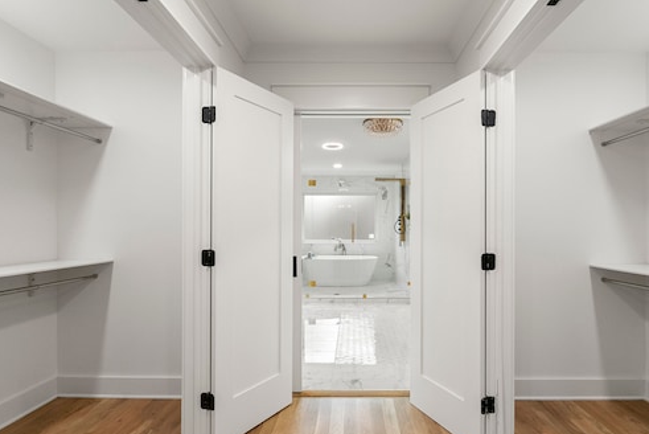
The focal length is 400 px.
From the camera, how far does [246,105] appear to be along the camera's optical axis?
8.26 ft

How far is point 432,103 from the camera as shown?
2.61 metres

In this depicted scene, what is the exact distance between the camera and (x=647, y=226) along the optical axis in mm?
2753

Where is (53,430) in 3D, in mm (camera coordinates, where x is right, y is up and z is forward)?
(-1620, -1290, 2489)

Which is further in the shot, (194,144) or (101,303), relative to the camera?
(101,303)

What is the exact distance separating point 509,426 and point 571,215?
158 centimetres

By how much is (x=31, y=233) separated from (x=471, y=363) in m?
2.93

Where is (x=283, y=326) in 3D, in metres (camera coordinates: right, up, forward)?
(-0.27, -0.75, 2.75)

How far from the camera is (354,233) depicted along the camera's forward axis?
872 centimetres

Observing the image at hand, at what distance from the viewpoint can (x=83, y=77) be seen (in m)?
3.10

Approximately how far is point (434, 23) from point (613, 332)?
252 centimetres

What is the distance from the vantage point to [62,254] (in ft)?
9.98

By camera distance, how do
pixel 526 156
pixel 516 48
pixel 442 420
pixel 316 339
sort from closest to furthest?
pixel 516 48 → pixel 442 420 → pixel 526 156 → pixel 316 339

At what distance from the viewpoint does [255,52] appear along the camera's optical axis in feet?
10.0

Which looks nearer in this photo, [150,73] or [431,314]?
[431,314]

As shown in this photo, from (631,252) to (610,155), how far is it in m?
0.72

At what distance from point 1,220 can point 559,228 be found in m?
3.68

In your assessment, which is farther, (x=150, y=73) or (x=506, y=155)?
(x=150, y=73)

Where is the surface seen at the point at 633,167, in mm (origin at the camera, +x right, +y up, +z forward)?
(2246, 357, 2797)

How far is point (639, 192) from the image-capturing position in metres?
2.79

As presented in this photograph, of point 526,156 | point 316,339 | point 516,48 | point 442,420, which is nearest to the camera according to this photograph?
point 516,48

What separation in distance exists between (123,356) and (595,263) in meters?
3.47

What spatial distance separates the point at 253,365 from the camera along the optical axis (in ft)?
8.18
